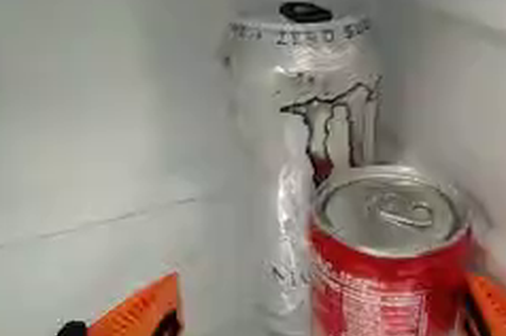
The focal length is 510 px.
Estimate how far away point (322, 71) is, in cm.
18.0
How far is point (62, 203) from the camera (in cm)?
33.6
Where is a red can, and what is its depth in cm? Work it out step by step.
Pixel: (388, 226)
Endpoints: (313, 306), (458, 306)
Apparent size = 458 - 313 = 145 px
True size ≈ 4.9 cm
Depth = focal length · true size / apparent size = 510 · 4.9 / 145 = 17.2 cm
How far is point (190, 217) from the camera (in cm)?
38.0
